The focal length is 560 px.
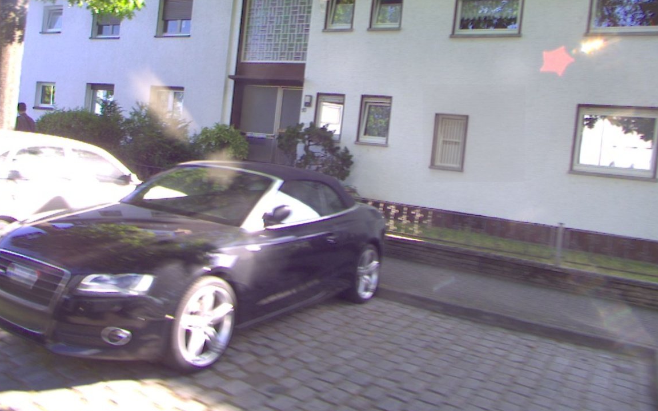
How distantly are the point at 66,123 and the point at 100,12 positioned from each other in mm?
6193

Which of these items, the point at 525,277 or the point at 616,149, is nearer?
the point at 525,277

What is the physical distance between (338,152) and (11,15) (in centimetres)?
826

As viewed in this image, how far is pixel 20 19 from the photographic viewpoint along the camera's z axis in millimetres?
8279

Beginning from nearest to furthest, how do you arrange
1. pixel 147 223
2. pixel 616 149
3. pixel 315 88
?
pixel 147 223
pixel 616 149
pixel 315 88

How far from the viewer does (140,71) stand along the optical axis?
58.6 feet

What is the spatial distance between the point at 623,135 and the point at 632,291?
19.3 ft

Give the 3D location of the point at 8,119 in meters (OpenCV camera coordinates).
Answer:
(-4.98, -1.28, 8.35)

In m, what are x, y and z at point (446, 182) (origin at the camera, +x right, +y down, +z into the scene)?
(2.74, -0.54, 13.50)

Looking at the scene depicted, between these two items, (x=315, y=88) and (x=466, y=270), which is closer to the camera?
(x=466, y=270)

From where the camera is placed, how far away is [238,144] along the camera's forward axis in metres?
15.4

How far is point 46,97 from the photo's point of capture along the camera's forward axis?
2172cm

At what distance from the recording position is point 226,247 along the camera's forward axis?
404cm

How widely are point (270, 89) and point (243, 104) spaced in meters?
1.04

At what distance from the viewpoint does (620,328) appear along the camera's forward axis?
20.3ft

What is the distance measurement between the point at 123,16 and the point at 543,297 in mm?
7646

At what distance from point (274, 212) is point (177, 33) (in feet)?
47.7

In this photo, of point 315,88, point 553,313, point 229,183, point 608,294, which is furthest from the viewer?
point 315,88

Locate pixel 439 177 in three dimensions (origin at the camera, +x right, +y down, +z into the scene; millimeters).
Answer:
(2593, -646, 13590)

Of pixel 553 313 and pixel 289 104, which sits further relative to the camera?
pixel 289 104

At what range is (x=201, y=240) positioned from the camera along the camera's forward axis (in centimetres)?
393

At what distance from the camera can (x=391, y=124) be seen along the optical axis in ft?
46.1

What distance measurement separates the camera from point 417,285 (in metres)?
7.14
